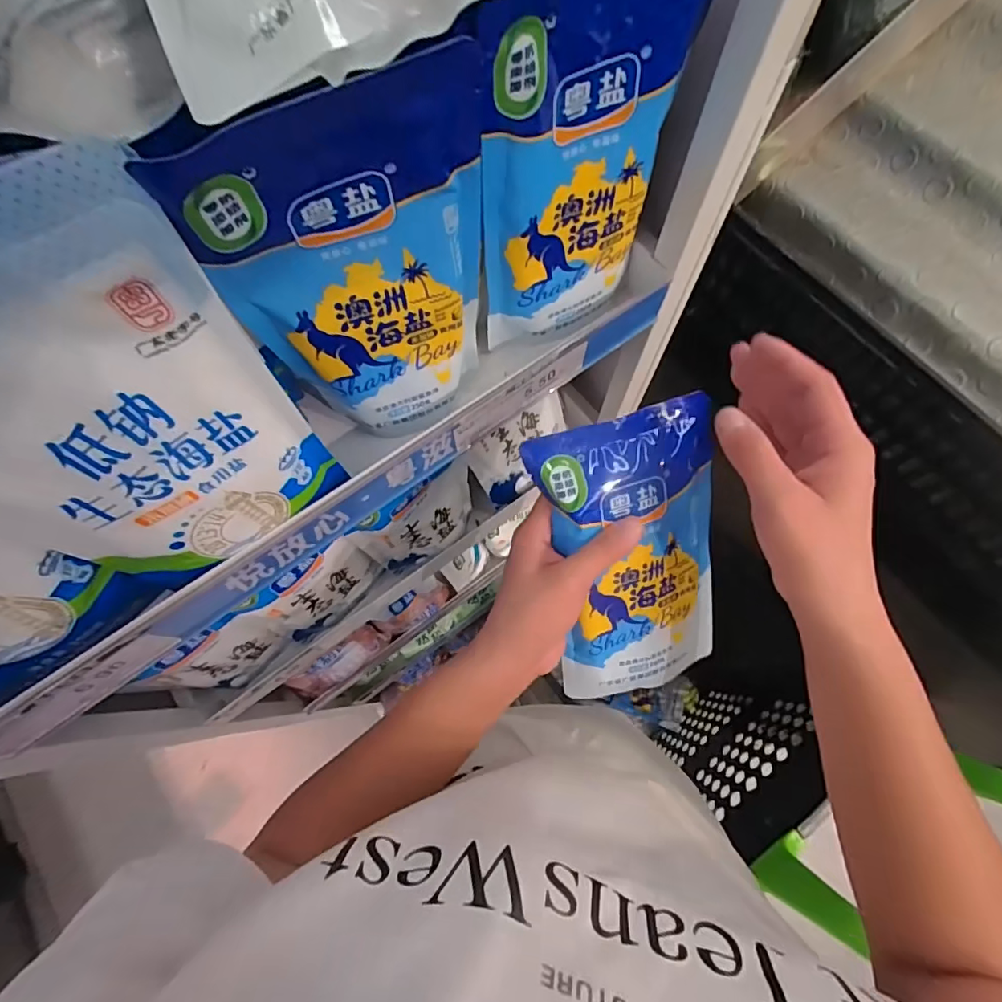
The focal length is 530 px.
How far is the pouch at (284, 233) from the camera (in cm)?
24.2
